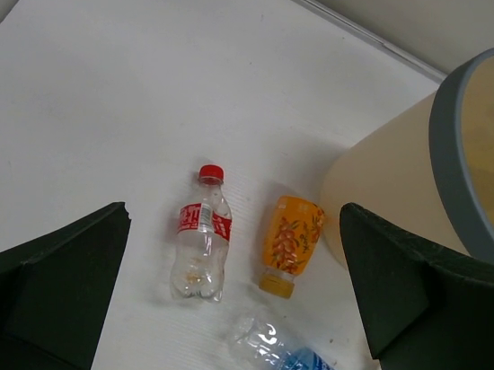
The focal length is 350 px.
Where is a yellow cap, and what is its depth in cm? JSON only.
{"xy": [273, 285], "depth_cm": 40.6}
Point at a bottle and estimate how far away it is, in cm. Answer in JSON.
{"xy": [203, 237], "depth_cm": 37.5}
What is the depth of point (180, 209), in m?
0.406
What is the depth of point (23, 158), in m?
0.391
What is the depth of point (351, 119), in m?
0.560
